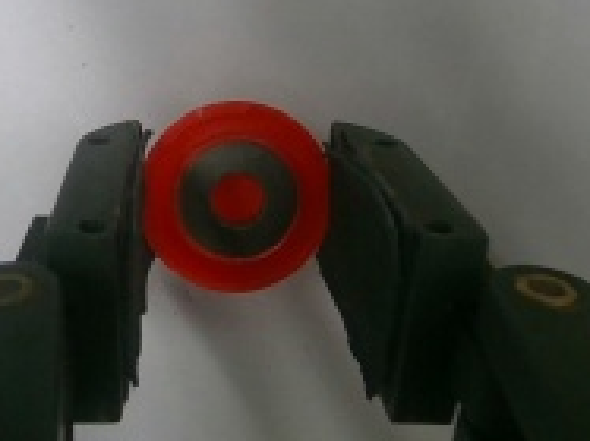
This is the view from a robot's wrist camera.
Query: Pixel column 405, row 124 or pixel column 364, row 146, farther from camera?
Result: pixel column 405, row 124
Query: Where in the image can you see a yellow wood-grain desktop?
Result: not visible
